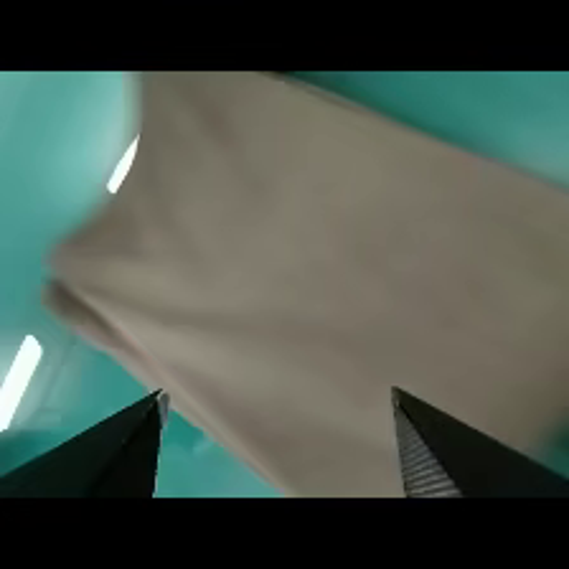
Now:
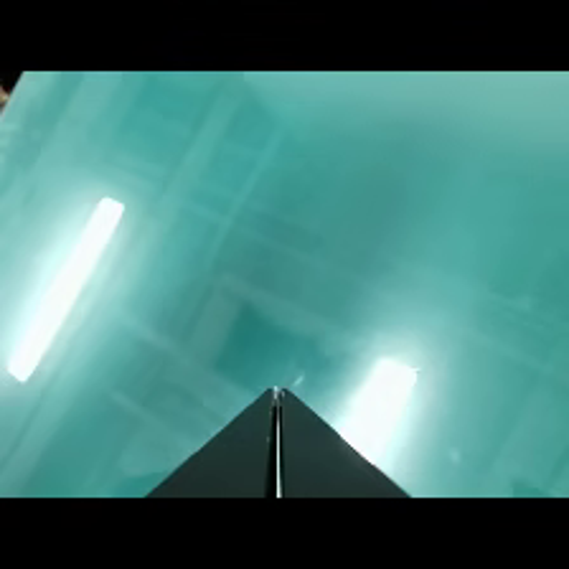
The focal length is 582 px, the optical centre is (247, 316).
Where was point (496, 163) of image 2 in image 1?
out of view
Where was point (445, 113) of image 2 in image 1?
out of view
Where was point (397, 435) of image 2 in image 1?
out of view
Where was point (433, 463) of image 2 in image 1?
out of view
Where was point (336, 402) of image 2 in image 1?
out of view
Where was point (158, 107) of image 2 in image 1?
out of view
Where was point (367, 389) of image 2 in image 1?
out of view
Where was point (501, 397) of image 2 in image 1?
out of view
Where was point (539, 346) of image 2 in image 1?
out of view
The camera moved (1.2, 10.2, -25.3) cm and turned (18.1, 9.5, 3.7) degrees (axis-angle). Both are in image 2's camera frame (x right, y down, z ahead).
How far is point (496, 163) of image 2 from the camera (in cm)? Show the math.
Same point in image 1: out of view, so can't triangulate
Depth ≈ 42.0 cm
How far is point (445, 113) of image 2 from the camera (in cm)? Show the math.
Same point in image 1: out of view, so can't triangulate
Depth ≈ 43.6 cm
